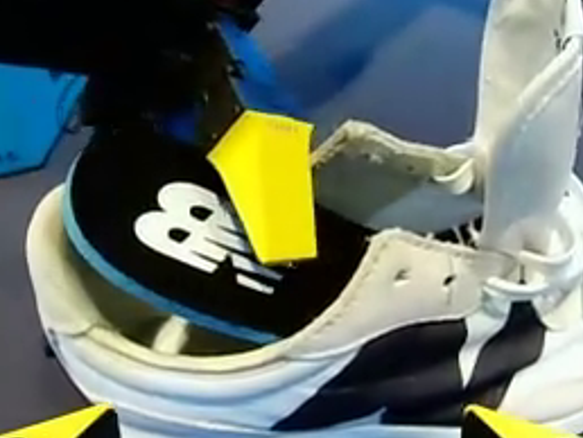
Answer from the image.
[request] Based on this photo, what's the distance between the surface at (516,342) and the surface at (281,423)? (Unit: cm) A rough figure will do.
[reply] about 8 cm
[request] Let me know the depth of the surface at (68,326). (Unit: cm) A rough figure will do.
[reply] about 13 cm
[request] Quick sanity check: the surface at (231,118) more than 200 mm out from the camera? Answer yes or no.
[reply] no
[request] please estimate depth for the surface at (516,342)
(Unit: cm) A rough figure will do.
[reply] about 15 cm
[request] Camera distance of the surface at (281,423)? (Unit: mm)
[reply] about 146 mm
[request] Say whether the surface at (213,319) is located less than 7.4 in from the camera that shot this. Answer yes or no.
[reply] yes
